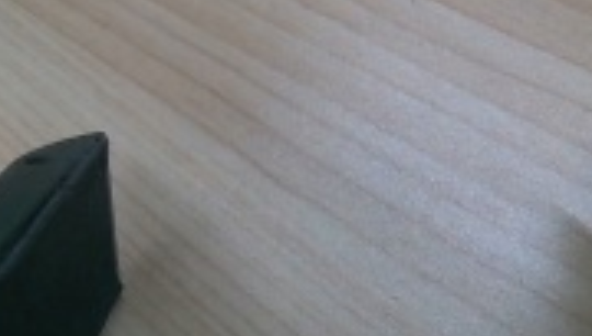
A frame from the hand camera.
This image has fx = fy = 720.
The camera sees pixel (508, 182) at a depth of 11.2 centimeters.
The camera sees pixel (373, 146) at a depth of 11.5 centimeters.
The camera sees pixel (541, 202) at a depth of 11.1 centimeters.
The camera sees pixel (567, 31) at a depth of 12.5 centimeters.
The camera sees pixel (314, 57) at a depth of 12.3 centimeters.
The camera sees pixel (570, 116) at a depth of 11.7 centimeters.
